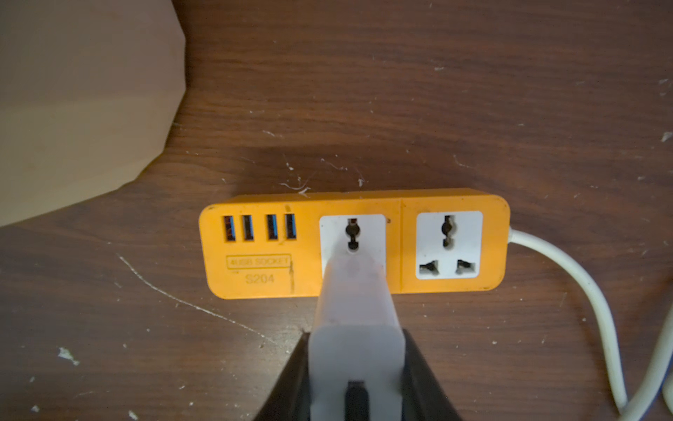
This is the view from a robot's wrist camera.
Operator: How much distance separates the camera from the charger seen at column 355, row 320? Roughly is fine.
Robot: Roughly 0.07 meters.
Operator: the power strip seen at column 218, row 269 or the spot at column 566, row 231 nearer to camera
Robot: Pretty sure it's the power strip seen at column 218, row 269.
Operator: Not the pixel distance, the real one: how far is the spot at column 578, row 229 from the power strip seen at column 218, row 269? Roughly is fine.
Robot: Somewhere around 0.22 meters.
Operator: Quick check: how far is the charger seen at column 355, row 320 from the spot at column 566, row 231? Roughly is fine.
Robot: Close to 0.16 meters.
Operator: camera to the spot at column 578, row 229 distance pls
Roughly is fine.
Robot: 0.15 meters or so.
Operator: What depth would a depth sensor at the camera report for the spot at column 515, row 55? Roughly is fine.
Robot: 0.14 meters from the camera.
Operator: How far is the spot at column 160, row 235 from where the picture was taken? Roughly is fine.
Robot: Somewhere near 0.15 meters.
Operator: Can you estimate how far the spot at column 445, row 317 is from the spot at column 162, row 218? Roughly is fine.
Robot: approx 0.20 meters
